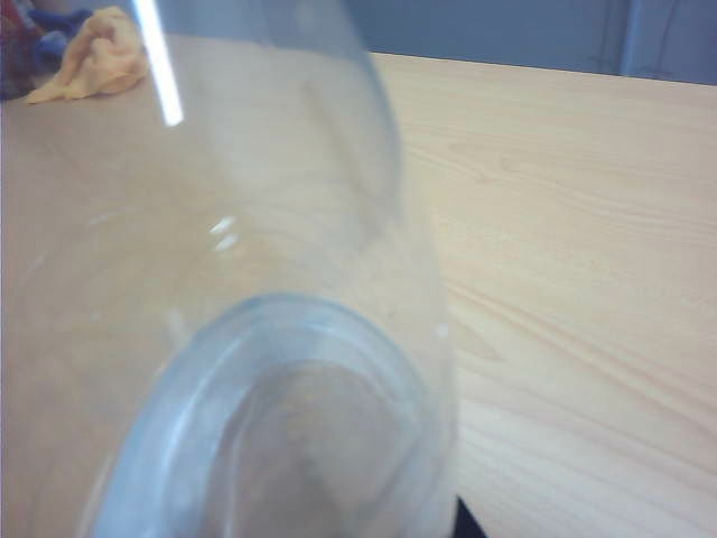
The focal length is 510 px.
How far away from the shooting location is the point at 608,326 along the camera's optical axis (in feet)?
0.812

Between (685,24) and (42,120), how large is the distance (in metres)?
1.594

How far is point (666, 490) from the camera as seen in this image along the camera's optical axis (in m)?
0.184

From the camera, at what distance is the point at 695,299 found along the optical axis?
0.253 m

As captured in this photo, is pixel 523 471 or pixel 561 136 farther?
pixel 561 136

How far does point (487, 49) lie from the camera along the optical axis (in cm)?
185.0

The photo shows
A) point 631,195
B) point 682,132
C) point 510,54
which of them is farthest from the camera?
point 510,54

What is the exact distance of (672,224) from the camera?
301 mm

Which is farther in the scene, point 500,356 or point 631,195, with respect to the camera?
point 631,195

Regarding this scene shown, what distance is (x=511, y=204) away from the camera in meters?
0.343

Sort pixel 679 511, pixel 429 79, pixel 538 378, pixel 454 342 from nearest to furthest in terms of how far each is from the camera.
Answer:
pixel 679 511 < pixel 538 378 < pixel 454 342 < pixel 429 79

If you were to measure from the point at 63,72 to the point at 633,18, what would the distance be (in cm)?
150.8

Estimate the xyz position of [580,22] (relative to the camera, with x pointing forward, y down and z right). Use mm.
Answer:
(1600, -764, 675)

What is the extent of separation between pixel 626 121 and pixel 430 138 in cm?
15.6

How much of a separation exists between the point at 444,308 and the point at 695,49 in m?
1.599

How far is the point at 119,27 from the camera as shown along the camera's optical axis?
2.339ft

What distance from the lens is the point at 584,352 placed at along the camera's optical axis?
23.7cm

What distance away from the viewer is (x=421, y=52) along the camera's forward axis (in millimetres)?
2028

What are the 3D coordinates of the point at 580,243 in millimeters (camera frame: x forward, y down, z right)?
(300, -14, 127)

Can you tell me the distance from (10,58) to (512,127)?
0.789 metres

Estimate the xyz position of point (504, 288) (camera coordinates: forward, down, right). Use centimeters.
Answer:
(27.9, 1.2, 7.7)

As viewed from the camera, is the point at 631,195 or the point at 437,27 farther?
the point at 437,27

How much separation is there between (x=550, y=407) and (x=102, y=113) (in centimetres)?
61.8
